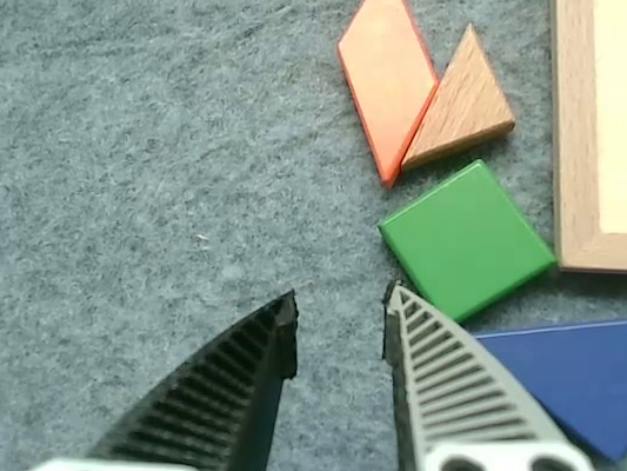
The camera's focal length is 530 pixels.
How far is it from the green square at (467, 240) over to the small brown triangle at (461, 106)? Measure in cm. Answer in JSON.
Answer: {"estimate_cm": 4.0}
How far is it from the point at (166, 209) over to the point at (67, 147)? Measure in cm. Answer in JSON.
Answer: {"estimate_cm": 4.8}
How far is it from the point at (395, 323) over to the point at (353, 352)? Measure in cm. Answer in JSON.
Answer: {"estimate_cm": 4.9}
How far is it from the point at (460, 170) over to the point at (488, 371)? Measure in cm. Answer in JSON.
Answer: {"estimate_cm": 7.4}
what depth is the green square at (467, 240) at
Measure in cm. Answer in JSON.
Answer: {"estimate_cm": 14.5}
farther from camera: the point at (166, 209) than the small brown triangle at (461, 106)? Answer in JSON.
Answer: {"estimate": true}
Depth of the point at (353, 352) from the viewer? Measure in cm. Answer in JSON.
Answer: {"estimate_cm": 15.5}
With the point at (433, 161) as zero, what's the depth of the point at (67, 147)? Measure in cm. Answer in JSON.
Answer: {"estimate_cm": 3.5}
